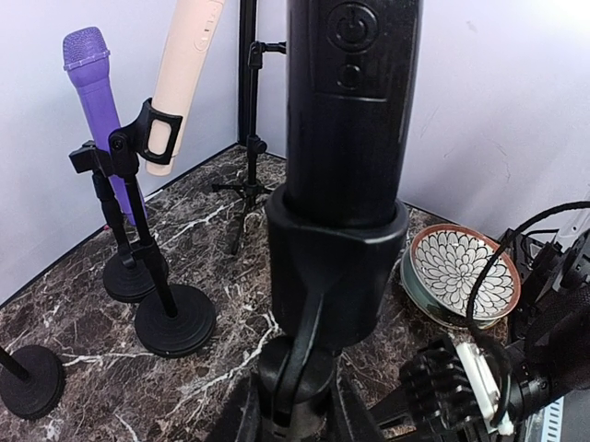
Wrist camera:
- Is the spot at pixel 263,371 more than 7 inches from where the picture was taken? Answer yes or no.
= No
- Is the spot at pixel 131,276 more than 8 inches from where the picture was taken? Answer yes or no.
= Yes
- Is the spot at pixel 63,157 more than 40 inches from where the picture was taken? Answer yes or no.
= No
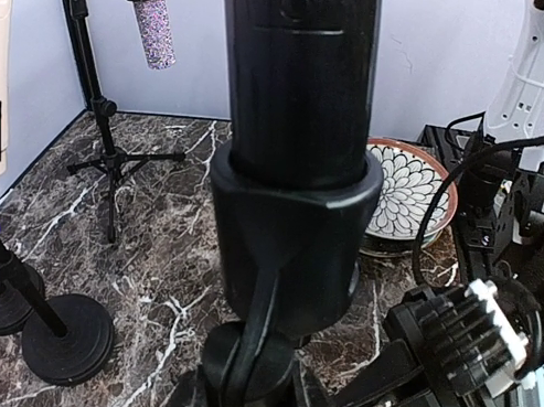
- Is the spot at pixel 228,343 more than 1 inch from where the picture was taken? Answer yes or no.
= Yes
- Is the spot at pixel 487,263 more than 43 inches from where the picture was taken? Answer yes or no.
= No
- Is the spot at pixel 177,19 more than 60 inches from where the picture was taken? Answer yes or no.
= No
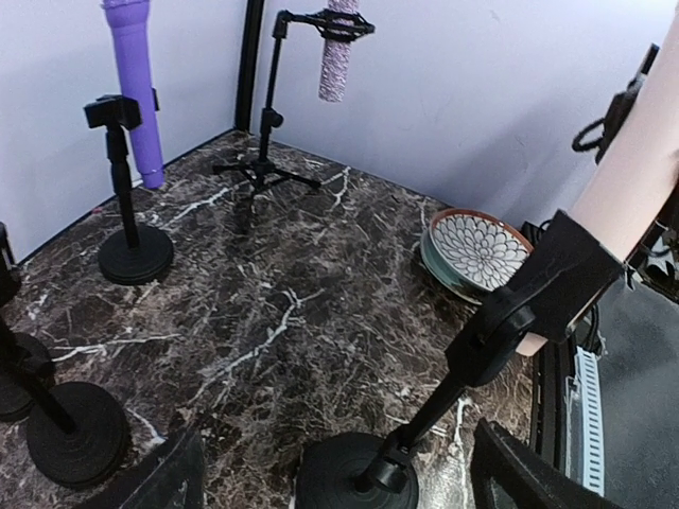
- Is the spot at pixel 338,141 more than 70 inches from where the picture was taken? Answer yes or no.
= No
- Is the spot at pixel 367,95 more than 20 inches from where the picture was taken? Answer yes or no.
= Yes
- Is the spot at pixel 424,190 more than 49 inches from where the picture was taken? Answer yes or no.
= No
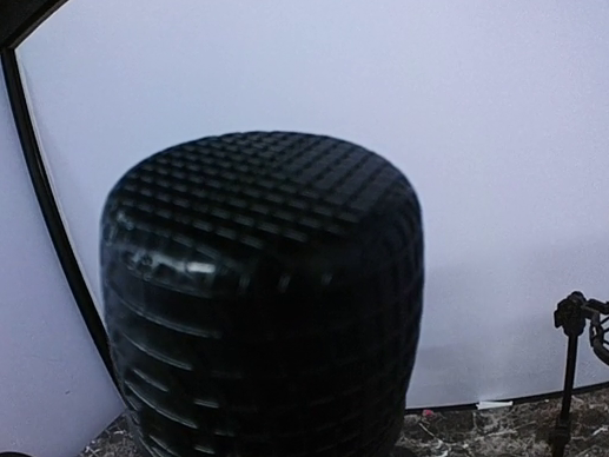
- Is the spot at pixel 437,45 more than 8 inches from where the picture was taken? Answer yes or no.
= Yes
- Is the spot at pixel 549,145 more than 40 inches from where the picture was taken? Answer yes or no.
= No
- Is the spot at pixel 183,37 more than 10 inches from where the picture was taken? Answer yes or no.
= Yes
